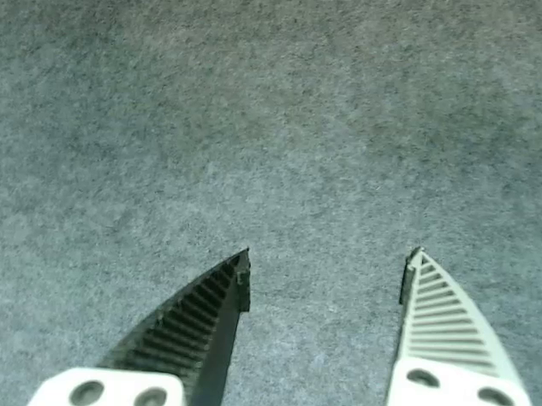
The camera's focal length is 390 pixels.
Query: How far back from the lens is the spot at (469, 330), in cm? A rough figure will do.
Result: 9 centimetres
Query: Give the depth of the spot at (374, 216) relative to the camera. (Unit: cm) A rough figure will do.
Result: 24 centimetres
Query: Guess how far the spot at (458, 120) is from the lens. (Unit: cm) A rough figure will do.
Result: 24 centimetres
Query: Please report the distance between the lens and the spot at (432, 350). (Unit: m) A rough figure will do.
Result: 0.08 metres
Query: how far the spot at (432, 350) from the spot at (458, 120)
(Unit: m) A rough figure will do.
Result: 0.19 metres
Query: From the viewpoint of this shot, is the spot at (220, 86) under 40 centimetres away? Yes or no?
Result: Yes
